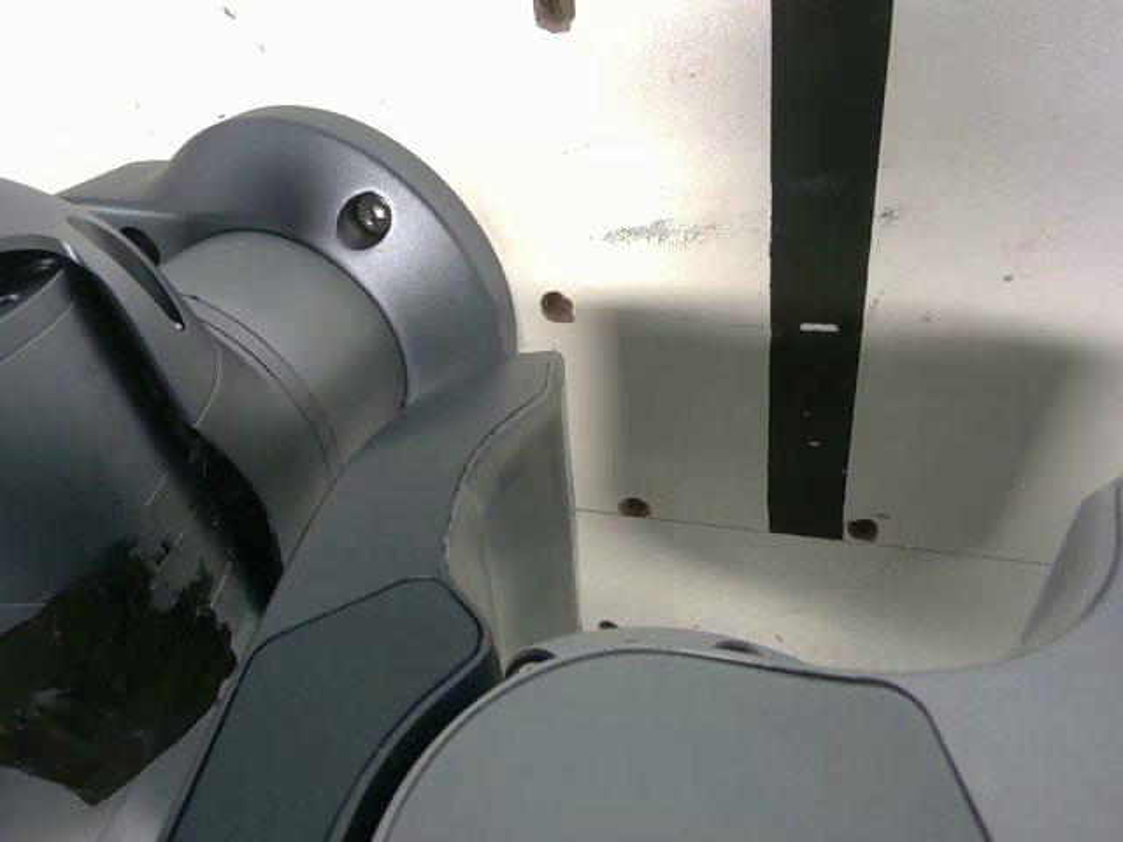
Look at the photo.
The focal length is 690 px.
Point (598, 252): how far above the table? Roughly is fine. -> 0.00 m
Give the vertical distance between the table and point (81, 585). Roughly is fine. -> 0.11 m
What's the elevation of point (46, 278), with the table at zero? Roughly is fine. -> 0.09 m
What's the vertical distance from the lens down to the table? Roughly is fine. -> 0.14 m
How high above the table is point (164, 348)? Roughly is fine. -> 0.08 m
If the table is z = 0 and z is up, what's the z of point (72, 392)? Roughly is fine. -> 0.09 m
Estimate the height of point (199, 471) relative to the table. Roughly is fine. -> 0.08 m
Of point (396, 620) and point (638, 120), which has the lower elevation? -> Point (638, 120)
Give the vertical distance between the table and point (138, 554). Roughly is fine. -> 0.10 m
